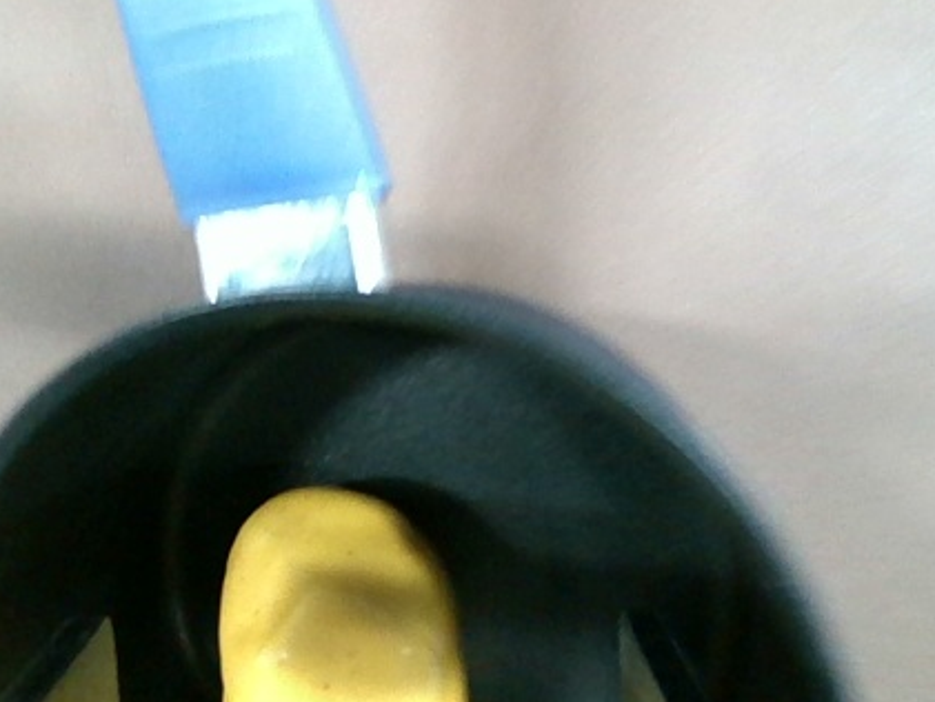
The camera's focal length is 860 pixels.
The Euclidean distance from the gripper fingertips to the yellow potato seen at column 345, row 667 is 19 mm.
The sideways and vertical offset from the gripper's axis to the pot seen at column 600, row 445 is 55 mm right and 22 mm up.
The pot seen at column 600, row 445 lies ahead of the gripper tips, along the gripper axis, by 51 mm.
